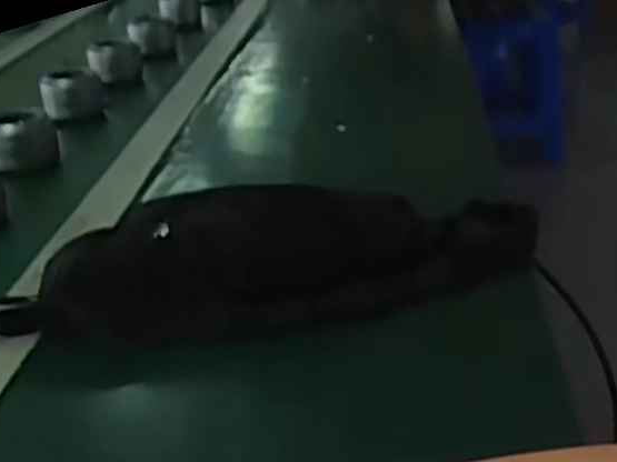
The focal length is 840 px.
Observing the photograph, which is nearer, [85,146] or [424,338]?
[424,338]

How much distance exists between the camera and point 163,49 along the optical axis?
1.516m

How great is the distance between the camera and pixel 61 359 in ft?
1.923

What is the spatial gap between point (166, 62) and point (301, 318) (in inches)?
38.60

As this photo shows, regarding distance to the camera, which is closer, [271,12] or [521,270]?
[521,270]

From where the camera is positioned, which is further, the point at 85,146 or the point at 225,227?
the point at 85,146

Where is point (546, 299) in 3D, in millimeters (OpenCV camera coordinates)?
(182, 52, 652)

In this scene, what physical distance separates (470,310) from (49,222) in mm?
551

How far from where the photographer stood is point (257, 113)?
1.086 m

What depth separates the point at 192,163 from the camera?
92.0 cm

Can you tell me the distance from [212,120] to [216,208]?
48.6cm

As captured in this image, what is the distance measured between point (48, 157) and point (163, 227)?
35.0 cm

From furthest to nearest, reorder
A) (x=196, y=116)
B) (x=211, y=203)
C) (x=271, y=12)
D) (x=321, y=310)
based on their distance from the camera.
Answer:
(x=271, y=12)
(x=196, y=116)
(x=211, y=203)
(x=321, y=310)

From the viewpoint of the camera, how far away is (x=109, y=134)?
1163 mm

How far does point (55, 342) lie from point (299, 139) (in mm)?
506

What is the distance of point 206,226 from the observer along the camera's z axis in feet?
2.141

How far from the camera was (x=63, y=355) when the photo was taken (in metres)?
0.587

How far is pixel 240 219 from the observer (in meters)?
0.654

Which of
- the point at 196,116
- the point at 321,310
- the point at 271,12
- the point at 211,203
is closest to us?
the point at 321,310

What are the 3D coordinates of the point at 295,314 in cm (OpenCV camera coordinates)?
(-0.9, 5.9, 59.6)

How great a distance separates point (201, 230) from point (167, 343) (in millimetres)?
96

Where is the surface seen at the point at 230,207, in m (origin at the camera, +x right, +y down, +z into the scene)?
(-0.062, -0.019, 0.666)

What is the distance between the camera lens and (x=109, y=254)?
0.613 m
